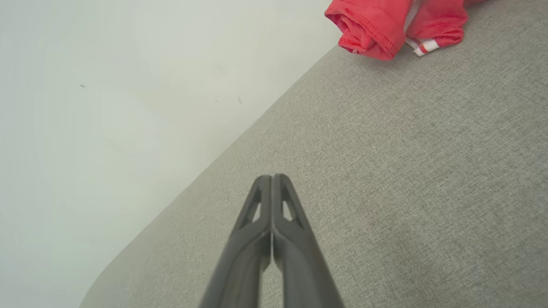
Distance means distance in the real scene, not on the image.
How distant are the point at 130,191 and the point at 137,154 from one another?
108mm

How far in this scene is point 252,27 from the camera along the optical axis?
559 millimetres

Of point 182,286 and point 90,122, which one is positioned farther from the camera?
point 90,122

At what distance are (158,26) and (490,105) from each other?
1.762ft

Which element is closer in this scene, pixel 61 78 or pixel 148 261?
pixel 148 261

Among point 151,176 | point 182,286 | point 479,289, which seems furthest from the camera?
point 151,176

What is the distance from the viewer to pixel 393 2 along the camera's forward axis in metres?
0.243

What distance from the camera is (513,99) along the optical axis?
17.8 cm

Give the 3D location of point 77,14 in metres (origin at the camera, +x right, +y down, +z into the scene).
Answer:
(-0.343, -0.243, 0.523)

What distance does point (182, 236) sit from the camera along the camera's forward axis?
1.277 ft

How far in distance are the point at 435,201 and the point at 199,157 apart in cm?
57.8

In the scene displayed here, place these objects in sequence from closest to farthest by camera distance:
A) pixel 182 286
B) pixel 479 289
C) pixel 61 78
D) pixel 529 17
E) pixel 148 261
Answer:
1. pixel 479 289
2. pixel 529 17
3. pixel 182 286
4. pixel 148 261
5. pixel 61 78

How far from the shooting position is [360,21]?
26.0 cm

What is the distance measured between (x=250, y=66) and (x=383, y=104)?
15.12 inches

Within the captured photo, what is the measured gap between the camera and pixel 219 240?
0.308m

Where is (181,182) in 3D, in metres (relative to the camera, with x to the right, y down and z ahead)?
(-0.226, 0.069, 0.710)

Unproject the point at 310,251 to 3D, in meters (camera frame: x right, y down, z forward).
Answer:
(0.009, 0.025, 0.073)

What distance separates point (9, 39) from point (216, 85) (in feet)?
1.220

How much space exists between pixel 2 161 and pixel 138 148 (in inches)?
11.99

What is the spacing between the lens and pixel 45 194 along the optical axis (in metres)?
0.694

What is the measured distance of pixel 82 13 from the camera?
20.61 inches

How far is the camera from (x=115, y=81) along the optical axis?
585 millimetres
